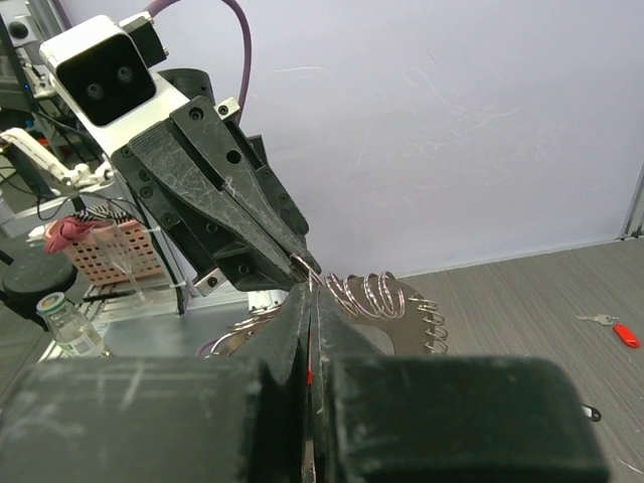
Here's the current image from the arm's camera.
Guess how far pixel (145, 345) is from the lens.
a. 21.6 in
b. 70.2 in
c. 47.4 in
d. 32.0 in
d
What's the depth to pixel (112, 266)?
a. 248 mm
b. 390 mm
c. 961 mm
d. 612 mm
c
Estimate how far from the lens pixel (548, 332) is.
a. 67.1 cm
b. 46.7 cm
a
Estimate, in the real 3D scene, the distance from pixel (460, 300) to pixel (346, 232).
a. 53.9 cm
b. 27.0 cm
b
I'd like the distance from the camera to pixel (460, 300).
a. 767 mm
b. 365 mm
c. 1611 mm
a
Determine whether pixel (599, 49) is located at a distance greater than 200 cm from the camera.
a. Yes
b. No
b
